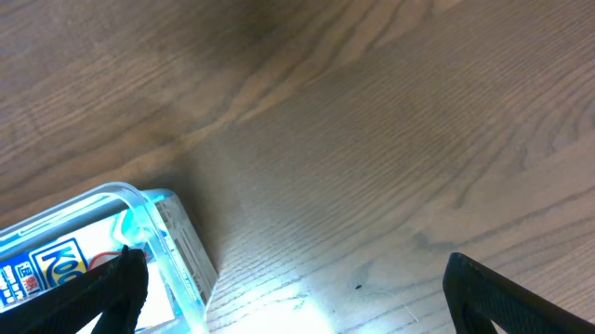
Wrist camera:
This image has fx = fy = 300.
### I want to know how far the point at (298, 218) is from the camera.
29.4 cm.

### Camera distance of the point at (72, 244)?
25.3 cm.

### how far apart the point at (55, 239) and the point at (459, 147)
37.8 cm.

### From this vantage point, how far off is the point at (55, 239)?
25.3 cm.

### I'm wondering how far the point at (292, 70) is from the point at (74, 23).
21.3 cm.

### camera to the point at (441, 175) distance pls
29.8 cm.

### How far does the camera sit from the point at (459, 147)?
29.8 cm.

